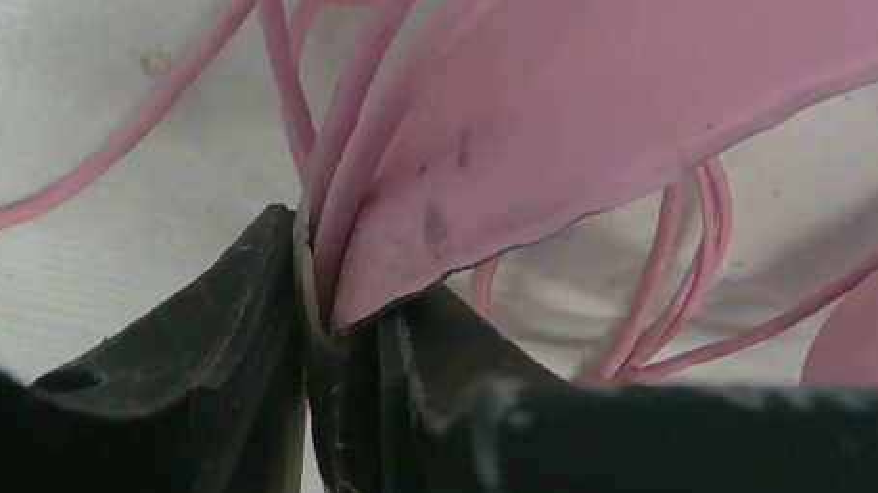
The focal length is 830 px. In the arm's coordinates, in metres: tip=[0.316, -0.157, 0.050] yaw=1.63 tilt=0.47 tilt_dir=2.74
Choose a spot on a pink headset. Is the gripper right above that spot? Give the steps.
Pink headset: at (587, 71)
Going straight down, the gripper lands at: (312, 149)
Error right in the image ≈ 0.028 m
Error up in the image ≈ 0.041 m
Image right, in the arm's axes = (cos(yaw), sin(yaw)) = (cos(1.63), sin(1.63)) = (-0.059, 0.998)
Image up, in the arm's axes = (-sin(yaw), cos(yaw)) = (-0.998, -0.059)
Move = error right * image right + error up * image up = 0.028 * (-0.059, 0.998) + 0.041 * (-0.998, -0.059) = (-0.043, 0.026) m
Target = tip + move = (0.316, -0.157) + (-0.043, 0.026) = (0.273, -0.131) m
Distance to move = sqrt((-0.043)^2 + 0.026^2) = 0.050 m
Lined up (within 0.02 m)? 0.050 >= 0.02, so no
